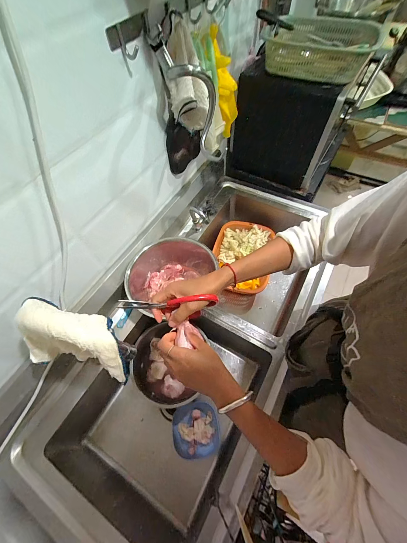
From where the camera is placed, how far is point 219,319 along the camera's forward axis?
27.85 inches

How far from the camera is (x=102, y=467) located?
0.659 metres

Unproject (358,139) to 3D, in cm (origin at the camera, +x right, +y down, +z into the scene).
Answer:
(116.1, -98.7, 167.6)

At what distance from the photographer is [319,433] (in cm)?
43.2

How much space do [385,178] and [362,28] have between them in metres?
1.770

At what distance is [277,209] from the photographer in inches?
36.77

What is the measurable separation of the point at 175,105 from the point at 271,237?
0.640 meters

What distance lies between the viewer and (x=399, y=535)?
207mm

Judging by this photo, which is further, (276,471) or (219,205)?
(219,205)

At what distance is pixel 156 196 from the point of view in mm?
753

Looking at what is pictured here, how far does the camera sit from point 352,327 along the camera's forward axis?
0.327 m

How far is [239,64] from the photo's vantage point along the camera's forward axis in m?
0.875

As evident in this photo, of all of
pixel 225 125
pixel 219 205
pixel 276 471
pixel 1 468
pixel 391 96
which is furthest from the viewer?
pixel 391 96

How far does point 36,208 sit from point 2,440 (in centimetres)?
57.9

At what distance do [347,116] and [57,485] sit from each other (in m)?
1.711

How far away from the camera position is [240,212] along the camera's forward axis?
3.429ft

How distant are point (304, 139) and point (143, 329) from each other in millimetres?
928

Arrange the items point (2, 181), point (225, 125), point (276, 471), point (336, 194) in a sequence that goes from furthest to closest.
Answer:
1. point (336, 194)
2. point (225, 125)
3. point (2, 181)
4. point (276, 471)

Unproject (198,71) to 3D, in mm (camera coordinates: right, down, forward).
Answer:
(-11, -425, 476)

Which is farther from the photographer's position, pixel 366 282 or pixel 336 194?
pixel 336 194

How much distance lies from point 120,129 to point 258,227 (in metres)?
0.677

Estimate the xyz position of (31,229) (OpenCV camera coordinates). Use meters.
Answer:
(-0.334, -0.082, 0.435)

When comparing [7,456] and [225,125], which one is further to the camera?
[225,125]
